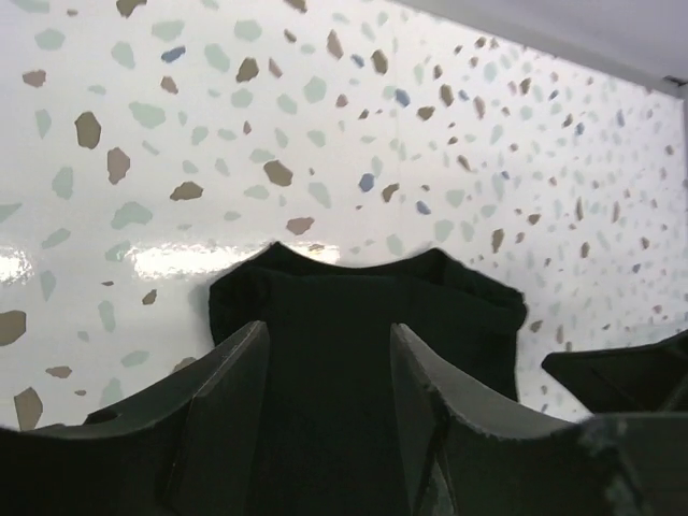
whats closer to the camera the point at (442, 214) or the point at (613, 462)
1: the point at (613, 462)
2: the point at (442, 214)
-> 1
Does the point at (383, 157) appear closer to the camera than the point at (190, 233) in this picture?
1: Yes
2: No
-> 2
Is the point at (133, 426) nearer than 0.099 metres to the camera or not?
1: Yes
2: No
-> 1
How far does the camera sit from the point at (490, 194)?
1: 0.39 metres
2: 0.08 metres
3: 0.18 metres
-> 1
